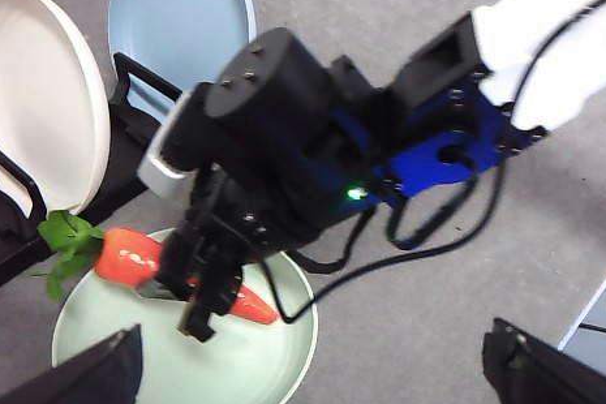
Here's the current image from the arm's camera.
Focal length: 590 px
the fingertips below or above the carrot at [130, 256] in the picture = below
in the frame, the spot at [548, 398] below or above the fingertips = below
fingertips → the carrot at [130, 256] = 36.5 cm
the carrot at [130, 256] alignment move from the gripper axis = 14.7 cm to the left, 11.7 cm down
